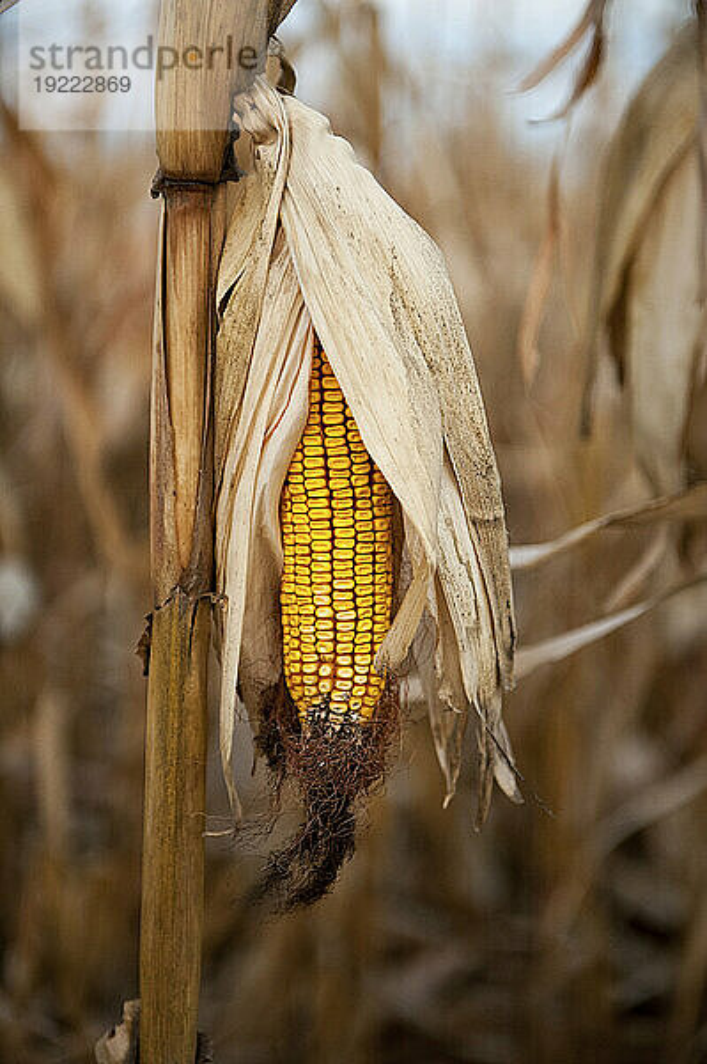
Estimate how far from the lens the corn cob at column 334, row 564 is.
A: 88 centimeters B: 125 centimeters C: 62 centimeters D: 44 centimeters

C

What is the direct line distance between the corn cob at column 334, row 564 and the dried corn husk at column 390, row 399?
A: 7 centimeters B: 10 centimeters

A

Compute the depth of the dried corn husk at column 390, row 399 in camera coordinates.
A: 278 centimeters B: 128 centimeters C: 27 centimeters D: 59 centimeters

D

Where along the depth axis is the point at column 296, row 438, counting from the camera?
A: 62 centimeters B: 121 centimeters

A

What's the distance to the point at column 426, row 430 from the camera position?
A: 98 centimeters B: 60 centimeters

B

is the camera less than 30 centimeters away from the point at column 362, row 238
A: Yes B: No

B

